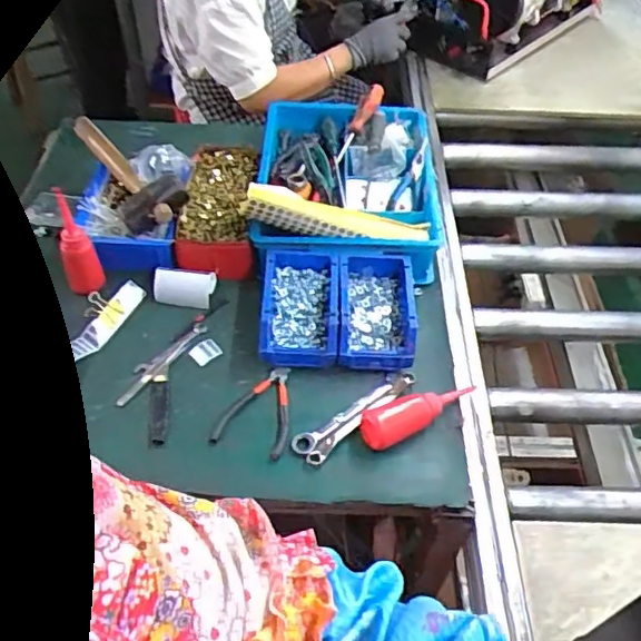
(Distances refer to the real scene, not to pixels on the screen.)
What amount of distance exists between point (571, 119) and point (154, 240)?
93.6 centimetres

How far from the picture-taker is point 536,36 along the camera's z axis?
4.696 feet

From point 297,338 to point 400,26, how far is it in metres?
0.844

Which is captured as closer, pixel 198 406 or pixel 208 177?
pixel 198 406

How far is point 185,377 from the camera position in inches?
32.72

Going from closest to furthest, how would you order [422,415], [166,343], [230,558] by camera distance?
[230,558] → [422,415] → [166,343]

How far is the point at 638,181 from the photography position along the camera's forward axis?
4.304 ft

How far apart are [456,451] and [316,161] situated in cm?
52.9

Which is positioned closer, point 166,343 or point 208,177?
point 166,343

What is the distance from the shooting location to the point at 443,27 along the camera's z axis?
4.694 feet

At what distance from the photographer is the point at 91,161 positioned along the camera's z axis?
42.97 inches

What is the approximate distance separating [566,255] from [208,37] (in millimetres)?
759

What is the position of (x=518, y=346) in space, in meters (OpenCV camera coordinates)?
(0.549, 0.073, 1.782)

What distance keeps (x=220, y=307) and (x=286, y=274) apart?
0.106m

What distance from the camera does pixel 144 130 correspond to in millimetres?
1171

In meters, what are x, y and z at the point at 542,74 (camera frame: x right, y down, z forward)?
(0.483, -0.536, 1.394)

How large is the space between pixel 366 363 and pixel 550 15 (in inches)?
42.53

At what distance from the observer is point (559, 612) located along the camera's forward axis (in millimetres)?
687

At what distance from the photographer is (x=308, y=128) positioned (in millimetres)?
1106

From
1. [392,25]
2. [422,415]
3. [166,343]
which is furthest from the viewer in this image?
[392,25]

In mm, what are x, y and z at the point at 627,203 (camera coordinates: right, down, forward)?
(549, -210, 1149)

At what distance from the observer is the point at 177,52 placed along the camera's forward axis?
1.331 metres

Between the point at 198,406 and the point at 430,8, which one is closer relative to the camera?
the point at 198,406
